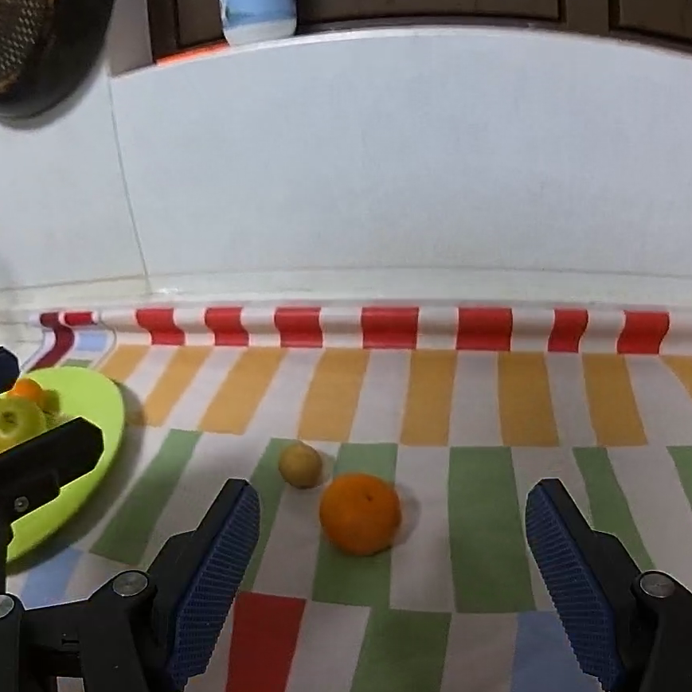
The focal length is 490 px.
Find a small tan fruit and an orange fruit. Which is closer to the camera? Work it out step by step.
Small tan fruit: pixel (299, 460), depth ≈ 27.2 cm
Orange fruit: pixel (361, 514), depth ≈ 22.7 cm
Compare the depths: 22.7 < 27.2
Closer: orange fruit
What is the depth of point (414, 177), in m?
0.349
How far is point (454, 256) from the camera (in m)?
0.381
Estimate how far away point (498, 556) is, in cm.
23.4
